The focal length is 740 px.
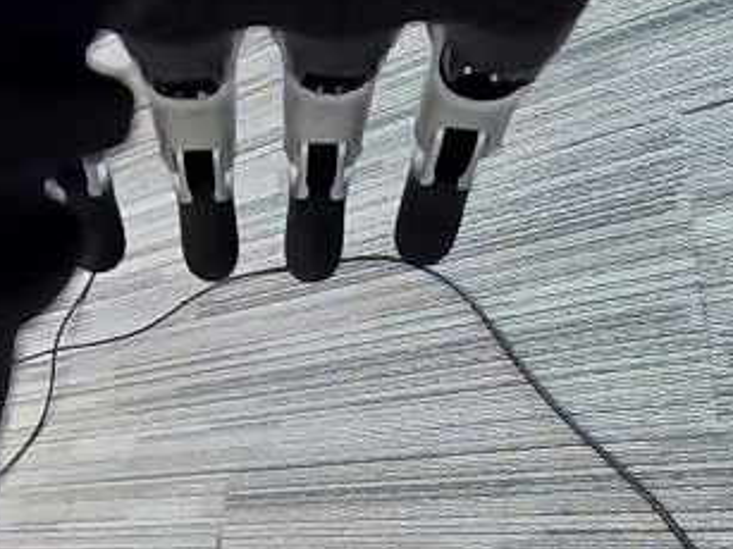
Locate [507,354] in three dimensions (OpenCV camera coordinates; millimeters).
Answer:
(116, 67, 628)

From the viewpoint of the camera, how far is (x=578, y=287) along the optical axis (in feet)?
2.06

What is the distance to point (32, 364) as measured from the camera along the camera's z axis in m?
0.91

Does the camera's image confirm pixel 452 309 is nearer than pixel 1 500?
Yes

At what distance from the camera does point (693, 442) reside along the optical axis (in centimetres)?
53.7

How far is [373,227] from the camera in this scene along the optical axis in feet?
2.47

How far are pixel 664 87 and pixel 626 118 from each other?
36 mm

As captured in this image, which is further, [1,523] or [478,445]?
[1,523]

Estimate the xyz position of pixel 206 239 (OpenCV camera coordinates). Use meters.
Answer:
(-0.040, -0.008, 0.188)

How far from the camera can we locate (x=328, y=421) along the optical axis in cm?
67.5

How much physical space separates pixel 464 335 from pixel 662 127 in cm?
22.4

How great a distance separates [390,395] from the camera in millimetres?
660

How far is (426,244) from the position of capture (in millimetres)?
176

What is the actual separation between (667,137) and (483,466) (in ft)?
0.99

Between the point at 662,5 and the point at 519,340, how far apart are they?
310mm

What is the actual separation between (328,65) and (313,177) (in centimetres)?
3.3

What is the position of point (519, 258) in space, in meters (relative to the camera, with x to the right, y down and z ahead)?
(0.129, -0.010, 0.665)

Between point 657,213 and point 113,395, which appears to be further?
point 113,395

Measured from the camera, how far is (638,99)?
2.237 ft

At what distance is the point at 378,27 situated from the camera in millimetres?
90

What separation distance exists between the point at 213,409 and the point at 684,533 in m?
0.44
